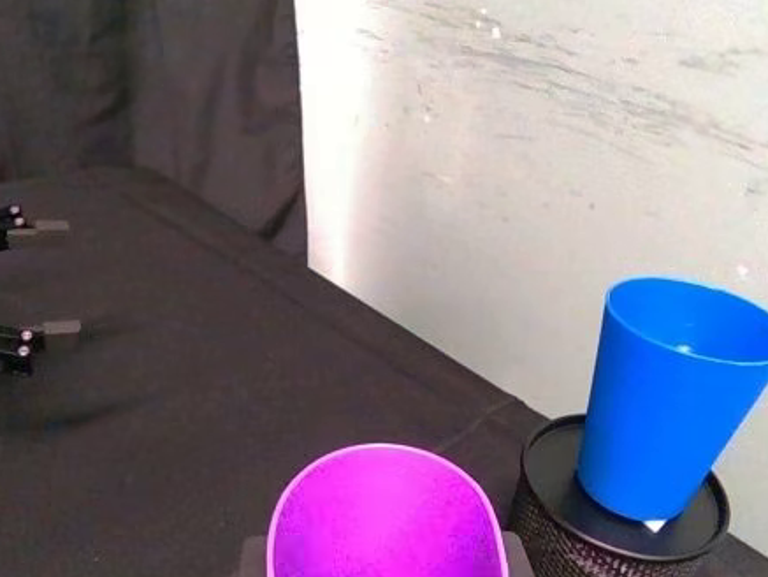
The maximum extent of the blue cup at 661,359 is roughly 0.094 meters.
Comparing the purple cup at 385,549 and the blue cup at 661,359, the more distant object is the blue cup.
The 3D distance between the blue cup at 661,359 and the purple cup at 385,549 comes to 0.122 meters.
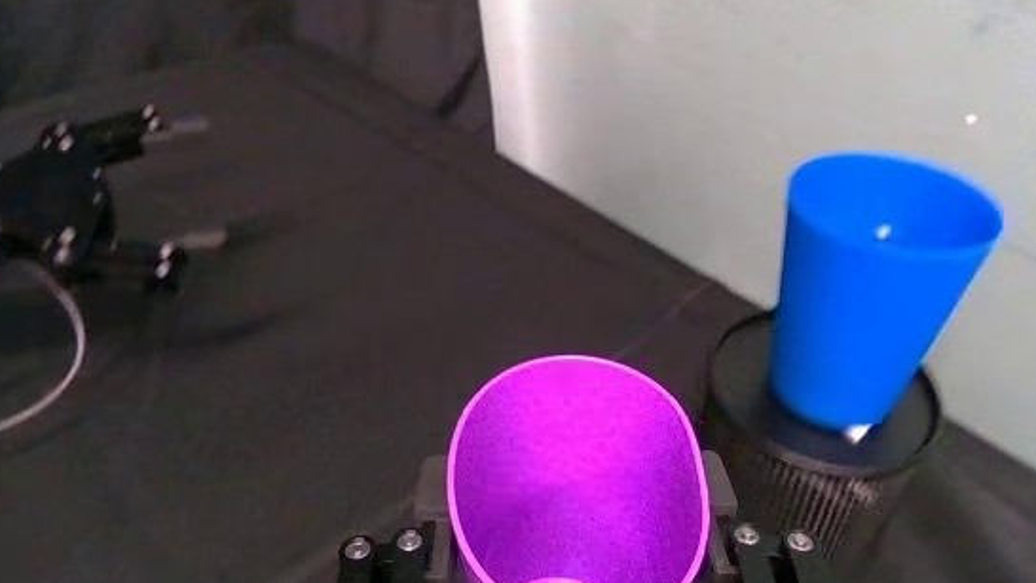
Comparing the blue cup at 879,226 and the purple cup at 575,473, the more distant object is the blue cup.
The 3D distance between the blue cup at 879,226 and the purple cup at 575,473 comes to 0.168 meters.
